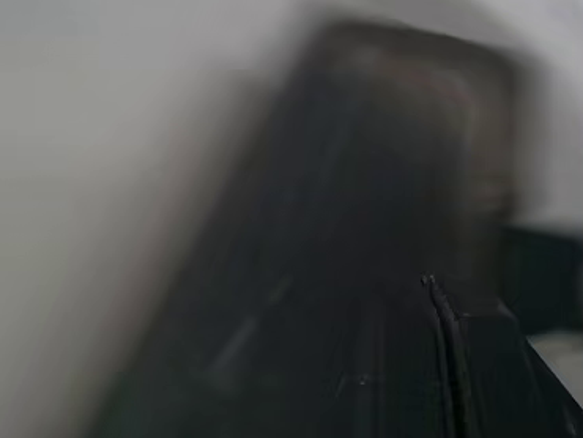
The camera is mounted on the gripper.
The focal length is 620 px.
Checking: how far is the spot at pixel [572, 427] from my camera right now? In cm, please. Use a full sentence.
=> Seen from the camera, the spot at pixel [572, 427] lies at a depth of 5.9 cm.
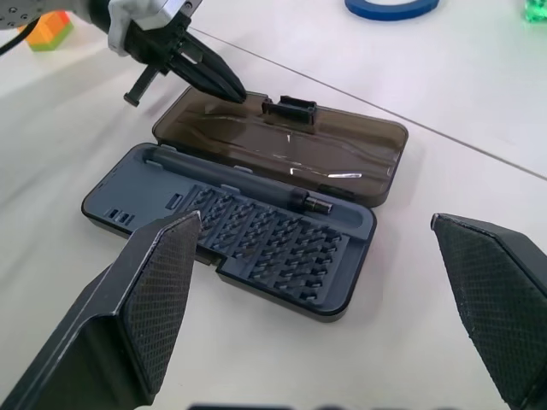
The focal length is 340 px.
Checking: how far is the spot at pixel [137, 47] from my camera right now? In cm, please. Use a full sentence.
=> Seen from the camera, the spot at pixel [137, 47] lies at a depth of 28.2 cm.
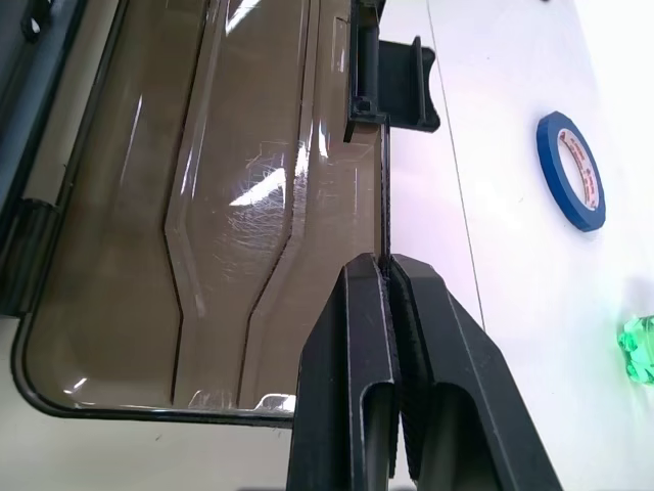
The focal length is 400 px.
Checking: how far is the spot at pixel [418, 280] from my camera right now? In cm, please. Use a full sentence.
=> Seen from the camera, the spot at pixel [418, 280] lies at a depth of 7.7 cm.
